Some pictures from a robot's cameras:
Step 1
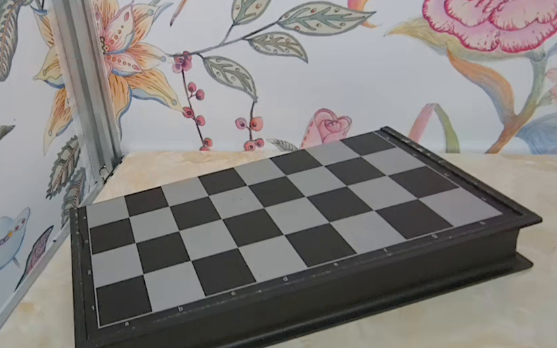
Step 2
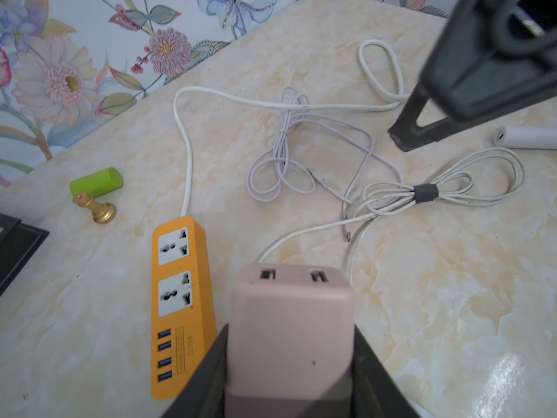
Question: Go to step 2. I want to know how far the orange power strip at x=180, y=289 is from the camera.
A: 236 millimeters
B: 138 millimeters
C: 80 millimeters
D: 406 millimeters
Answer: A

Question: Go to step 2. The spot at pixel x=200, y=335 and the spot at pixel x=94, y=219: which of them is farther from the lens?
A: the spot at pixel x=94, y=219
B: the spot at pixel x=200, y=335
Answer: A

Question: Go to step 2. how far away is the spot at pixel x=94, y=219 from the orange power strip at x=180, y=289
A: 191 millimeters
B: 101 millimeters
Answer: A

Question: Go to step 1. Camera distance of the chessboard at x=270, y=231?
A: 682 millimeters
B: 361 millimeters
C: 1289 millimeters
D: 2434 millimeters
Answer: B

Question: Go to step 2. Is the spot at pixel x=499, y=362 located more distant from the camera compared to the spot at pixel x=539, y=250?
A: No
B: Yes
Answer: A

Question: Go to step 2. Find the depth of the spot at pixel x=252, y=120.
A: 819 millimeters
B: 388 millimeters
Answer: B

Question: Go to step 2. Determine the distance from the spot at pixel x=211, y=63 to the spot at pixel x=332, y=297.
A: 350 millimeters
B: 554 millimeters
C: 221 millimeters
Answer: B

